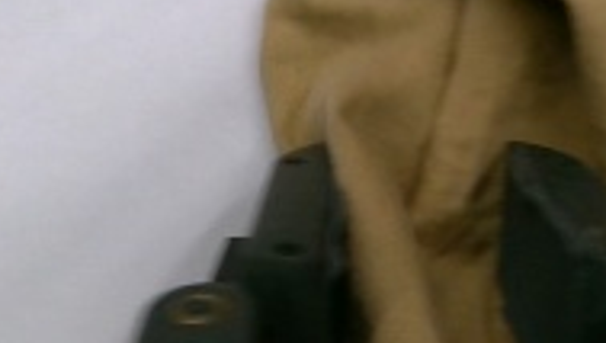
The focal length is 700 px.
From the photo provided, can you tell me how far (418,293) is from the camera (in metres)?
0.092

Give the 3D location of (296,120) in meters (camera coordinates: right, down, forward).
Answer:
(-0.001, -0.008, 0.113)

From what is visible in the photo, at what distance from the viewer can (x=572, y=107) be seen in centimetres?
12.3

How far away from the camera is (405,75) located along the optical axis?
11.9 cm

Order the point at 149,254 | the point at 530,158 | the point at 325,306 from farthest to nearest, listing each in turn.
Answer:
the point at 149,254
the point at 530,158
the point at 325,306

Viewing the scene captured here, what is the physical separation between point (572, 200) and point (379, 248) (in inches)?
1.03

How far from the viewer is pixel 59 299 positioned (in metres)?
0.116

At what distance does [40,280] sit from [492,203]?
2.93 inches

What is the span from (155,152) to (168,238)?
16 mm

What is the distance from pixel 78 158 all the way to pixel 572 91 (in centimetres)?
8.9

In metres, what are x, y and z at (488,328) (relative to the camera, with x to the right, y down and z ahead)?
(0.027, 0.023, 0.098)

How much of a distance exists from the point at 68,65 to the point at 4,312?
46 millimetres

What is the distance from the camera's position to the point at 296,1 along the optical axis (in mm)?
123

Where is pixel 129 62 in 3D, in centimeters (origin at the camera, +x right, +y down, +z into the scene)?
(-3.2, -2.0, 13.4)

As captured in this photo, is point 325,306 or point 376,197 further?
point 376,197

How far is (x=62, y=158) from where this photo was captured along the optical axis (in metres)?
0.127

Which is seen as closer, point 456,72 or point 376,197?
point 376,197

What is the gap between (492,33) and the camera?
12.5 centimetres

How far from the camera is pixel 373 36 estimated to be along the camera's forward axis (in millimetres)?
125

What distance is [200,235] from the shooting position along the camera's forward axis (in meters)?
0.119

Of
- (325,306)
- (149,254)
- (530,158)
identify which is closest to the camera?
(325,306)

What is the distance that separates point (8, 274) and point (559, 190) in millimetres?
88
